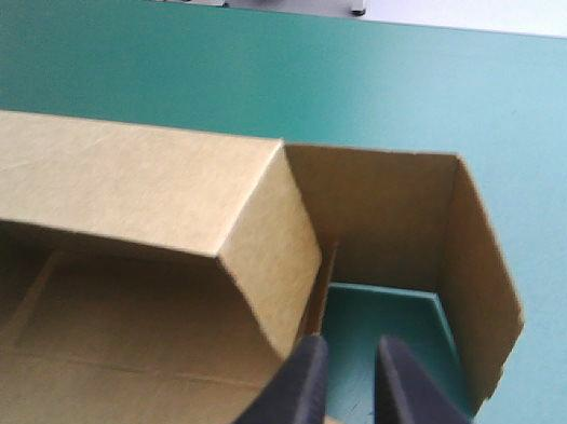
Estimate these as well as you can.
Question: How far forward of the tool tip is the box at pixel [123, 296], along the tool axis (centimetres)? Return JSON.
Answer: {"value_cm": 30}

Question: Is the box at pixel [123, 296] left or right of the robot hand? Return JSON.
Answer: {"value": "left"}

